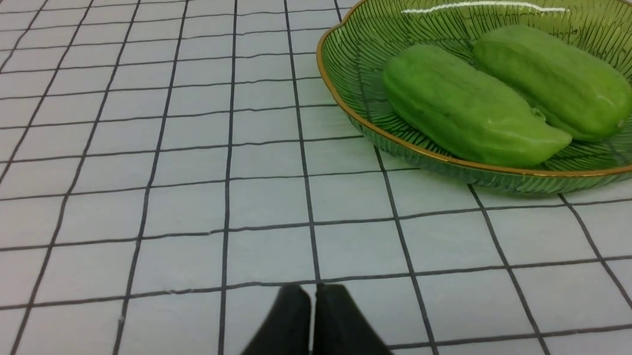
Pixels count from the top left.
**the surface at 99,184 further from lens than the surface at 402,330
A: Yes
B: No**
A

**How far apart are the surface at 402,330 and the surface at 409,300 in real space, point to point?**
18 millimetres

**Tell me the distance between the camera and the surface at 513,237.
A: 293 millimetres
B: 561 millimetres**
A

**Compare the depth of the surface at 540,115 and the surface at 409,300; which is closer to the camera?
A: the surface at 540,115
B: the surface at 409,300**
B

